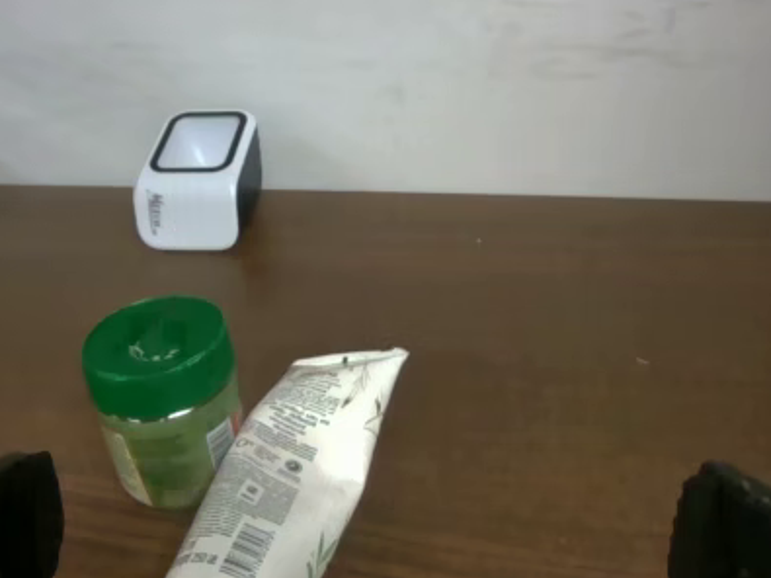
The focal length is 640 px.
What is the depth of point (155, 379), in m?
0.267
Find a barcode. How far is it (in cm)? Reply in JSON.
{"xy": [252, 543], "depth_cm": 23.8}
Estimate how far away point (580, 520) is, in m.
0.291
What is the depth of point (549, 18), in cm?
53.4
